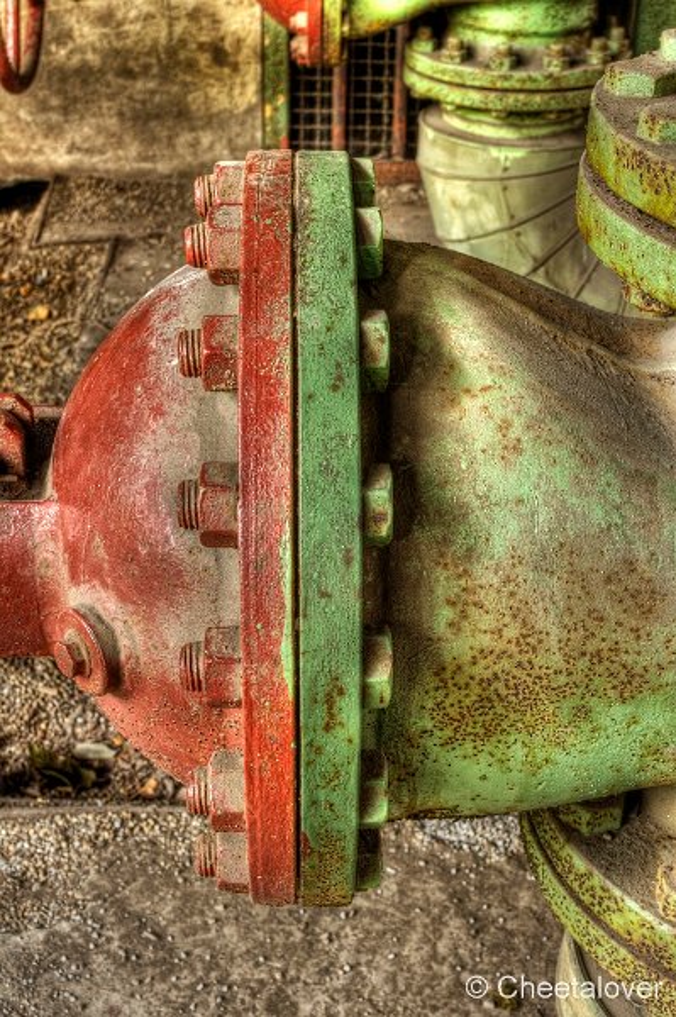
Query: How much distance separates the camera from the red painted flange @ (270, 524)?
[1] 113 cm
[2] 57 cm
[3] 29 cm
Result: 1
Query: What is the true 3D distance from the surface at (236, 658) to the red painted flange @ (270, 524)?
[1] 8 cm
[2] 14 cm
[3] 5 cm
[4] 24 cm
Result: 1
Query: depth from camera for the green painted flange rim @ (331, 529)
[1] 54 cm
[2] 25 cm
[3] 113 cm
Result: 3
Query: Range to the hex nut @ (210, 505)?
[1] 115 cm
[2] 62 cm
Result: 1
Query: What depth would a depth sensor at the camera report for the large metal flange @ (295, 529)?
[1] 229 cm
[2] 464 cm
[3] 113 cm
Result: 3
